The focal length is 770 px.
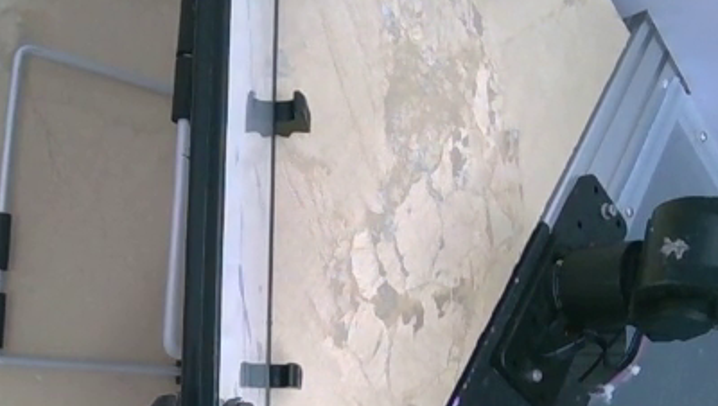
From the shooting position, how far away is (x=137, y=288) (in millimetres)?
388

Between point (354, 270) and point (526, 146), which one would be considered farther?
point (526, 146)

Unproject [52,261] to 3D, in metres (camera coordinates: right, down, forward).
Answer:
(-0.149, 0.028, 0.359)

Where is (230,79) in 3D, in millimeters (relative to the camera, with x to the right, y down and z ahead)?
(-22, -21, 133)

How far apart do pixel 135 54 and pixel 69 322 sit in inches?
5.82

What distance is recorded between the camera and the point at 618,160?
2.364 ft

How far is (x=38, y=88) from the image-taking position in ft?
1.210

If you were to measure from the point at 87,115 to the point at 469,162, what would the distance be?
299 millimetres

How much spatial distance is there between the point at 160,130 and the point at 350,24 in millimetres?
169

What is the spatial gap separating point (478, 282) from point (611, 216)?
17.6cm

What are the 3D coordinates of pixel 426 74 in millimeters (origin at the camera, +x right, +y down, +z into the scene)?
(44, -89, 570)

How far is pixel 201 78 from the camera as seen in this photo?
0.130 metres

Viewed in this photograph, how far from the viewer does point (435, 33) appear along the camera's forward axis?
584 mm

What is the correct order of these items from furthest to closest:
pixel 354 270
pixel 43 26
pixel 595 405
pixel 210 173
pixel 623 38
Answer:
pixel 623 38 → pixel 595 405 → pixel 354 270 → pixel 43 26 → pixel 210 173

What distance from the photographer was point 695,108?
0.824 meters

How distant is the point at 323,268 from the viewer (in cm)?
47.9

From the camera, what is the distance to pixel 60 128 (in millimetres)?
373

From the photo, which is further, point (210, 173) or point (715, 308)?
point (715, 308)

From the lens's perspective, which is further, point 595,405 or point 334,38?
point 595,405

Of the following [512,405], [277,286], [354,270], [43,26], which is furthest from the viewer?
[512,405]

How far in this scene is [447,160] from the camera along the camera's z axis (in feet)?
1.881

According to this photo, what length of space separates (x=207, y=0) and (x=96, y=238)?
27.0 cm
